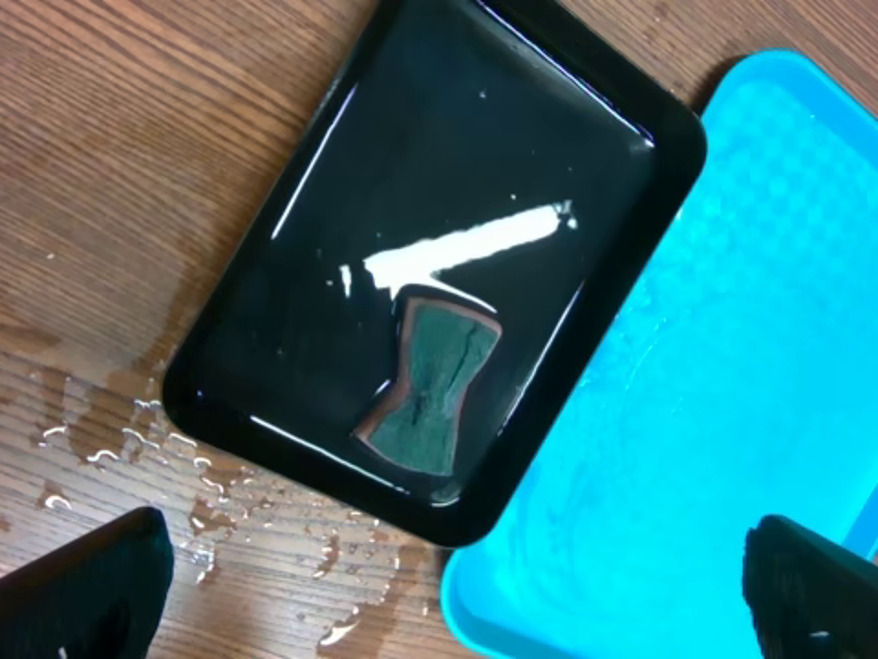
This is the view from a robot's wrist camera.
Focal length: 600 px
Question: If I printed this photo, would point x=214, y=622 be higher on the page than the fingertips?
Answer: no

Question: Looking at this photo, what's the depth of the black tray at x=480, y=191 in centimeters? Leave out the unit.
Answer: 32.7

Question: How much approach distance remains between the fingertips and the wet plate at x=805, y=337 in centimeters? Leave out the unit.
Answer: 28.9

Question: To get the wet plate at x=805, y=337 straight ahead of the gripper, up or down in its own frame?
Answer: down

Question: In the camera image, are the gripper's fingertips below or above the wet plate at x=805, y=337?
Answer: below

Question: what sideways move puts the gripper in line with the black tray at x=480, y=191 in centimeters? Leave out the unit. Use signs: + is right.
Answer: 1.1

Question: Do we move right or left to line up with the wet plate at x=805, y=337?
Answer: right

